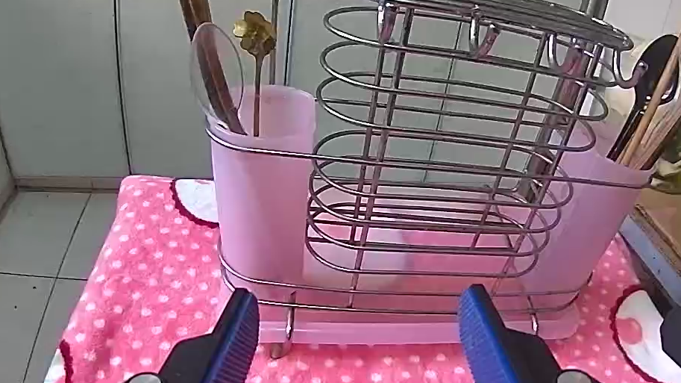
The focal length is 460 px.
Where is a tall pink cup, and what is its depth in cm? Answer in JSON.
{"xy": [260, 188], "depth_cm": 24.2}
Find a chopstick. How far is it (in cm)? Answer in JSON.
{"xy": [674, 57], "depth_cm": 24.9}
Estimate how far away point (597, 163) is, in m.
0.250
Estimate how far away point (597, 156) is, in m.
0.249
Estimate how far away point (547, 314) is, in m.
0.315
